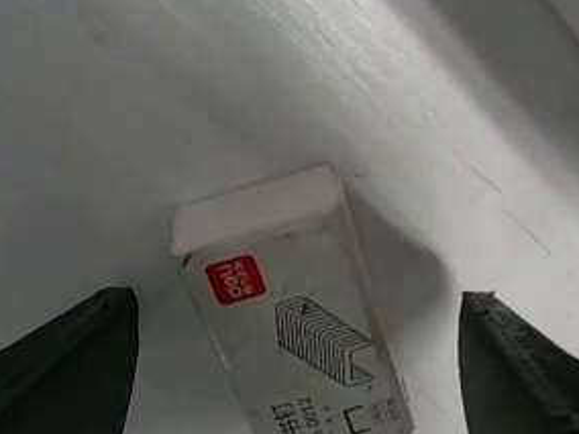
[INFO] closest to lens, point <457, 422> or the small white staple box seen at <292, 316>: The small white staple box seen at <292, 316>.
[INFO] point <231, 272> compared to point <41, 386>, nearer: Point <41, 386>.
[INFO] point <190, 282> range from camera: 0.134 m.
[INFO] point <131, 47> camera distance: 0.130 m.
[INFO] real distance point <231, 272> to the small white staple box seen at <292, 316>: 0.014 m.
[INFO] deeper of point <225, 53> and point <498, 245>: Point <498, 245>.
